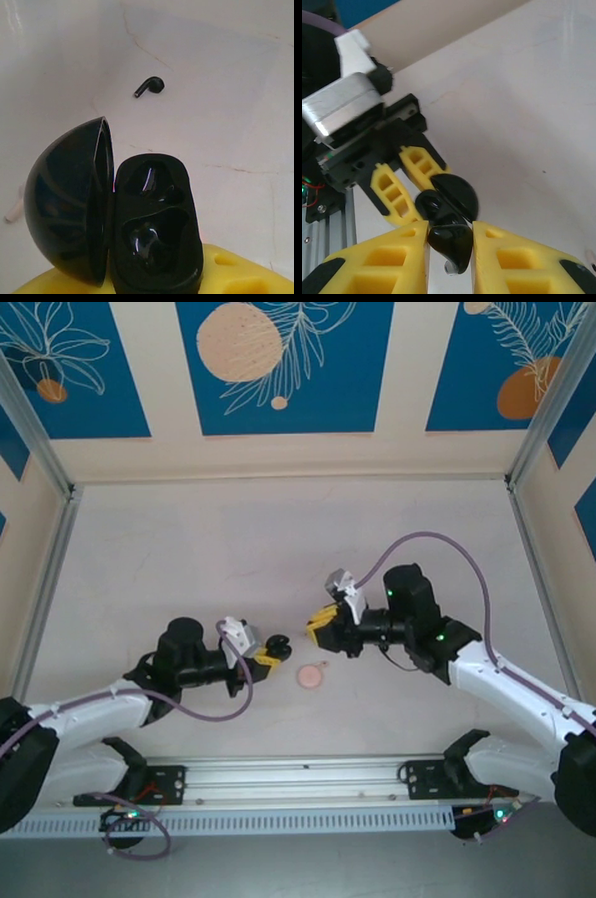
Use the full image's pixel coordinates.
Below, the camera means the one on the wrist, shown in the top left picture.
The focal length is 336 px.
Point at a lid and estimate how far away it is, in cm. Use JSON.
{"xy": [68, 203], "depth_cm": 6.8}
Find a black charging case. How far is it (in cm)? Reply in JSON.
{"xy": [152, 252], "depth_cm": 7.6}
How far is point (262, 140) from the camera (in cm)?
30.3
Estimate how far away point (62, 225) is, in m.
0.065
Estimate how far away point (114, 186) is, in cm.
9.1
